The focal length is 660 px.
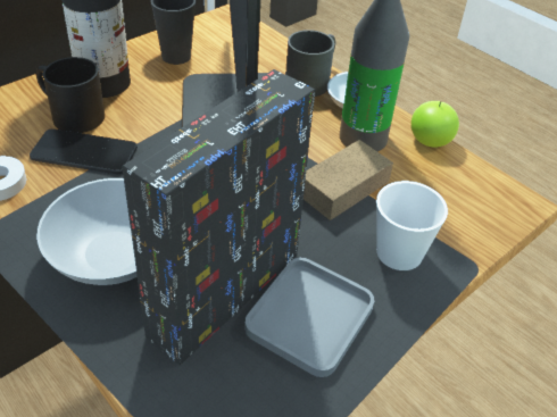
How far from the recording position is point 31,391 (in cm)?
164.8

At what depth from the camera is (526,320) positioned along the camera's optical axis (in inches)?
74.09

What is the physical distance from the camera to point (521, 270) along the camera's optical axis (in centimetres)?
201.0

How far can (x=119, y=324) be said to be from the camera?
0.76 m

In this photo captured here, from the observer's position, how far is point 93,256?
0.82m

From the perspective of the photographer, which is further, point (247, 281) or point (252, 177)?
point (247, 281)

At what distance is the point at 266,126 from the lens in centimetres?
61.7

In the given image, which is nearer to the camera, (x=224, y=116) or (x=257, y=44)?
(x=224, y=116)

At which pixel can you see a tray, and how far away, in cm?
[309, 316], 77.6 cm

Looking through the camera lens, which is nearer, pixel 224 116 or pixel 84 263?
pixel 224 116

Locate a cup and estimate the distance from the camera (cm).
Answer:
(408, 213), 84.9 cm

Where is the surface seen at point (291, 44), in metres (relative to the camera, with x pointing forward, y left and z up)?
(1.079, -0.022, 0.273)

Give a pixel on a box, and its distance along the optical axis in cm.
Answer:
[346,178], 89.3 cm

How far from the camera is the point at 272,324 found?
76.5 centimetres

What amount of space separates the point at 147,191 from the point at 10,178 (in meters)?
0.41

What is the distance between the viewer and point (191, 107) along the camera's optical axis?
40.73 inches

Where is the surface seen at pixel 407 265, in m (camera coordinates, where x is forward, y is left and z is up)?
(0.826, -0.160, -0.070)

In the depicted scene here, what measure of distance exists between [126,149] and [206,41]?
0.34 meters

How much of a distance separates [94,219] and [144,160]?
1.023 feet

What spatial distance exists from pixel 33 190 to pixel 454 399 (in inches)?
48.27
